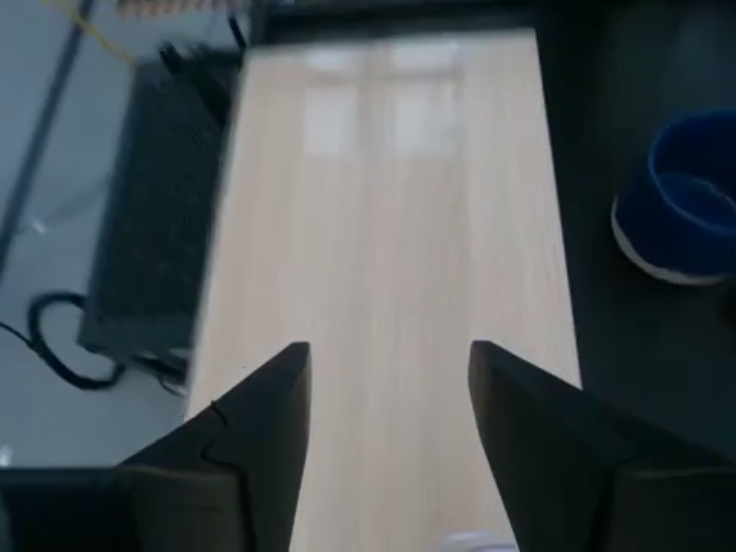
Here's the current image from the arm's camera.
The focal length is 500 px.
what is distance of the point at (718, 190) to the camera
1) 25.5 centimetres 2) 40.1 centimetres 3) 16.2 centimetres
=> 2
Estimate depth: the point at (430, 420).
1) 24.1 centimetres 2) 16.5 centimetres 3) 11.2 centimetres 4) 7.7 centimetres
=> 1
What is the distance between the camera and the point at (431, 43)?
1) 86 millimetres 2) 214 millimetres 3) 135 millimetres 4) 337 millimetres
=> 4
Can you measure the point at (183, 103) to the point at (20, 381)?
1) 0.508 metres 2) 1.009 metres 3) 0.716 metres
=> 2
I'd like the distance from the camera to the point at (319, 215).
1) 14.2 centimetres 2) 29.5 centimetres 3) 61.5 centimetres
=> 2
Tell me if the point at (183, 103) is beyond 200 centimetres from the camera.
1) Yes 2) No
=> 2
